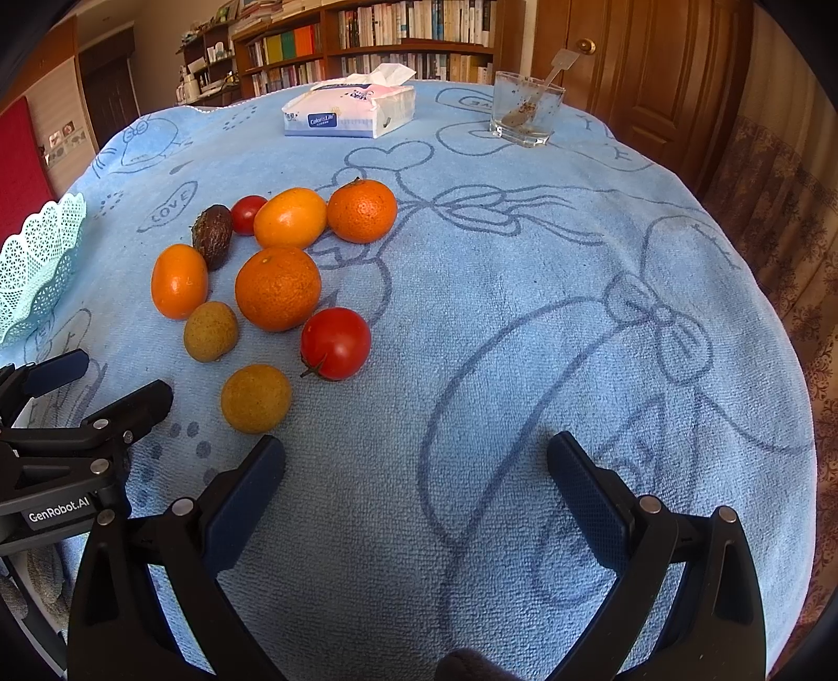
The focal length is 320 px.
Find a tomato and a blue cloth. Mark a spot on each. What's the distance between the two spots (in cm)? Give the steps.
Tomato: pixel (335, 339), depth: about 11.3 cm
Blue cloth: pixel (537, 294), depth: about 15.0 cm
Gap in the image plane: about 9.1 cm
Depth gap = 15.0 - 11.3 = 3.7 cm
Total distance = sqrt(gap in the image plane^2 + depth gap^2) = sqrt(9.1^2 + 3.7^2) = 9.8 cm
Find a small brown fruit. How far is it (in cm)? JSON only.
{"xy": [213, 226], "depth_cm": 14.9}
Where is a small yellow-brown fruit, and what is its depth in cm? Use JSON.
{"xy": [257, 393], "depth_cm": 10.2}
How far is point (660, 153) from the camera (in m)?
0.789
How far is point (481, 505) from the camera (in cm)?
9.6
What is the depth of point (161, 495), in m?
0.089
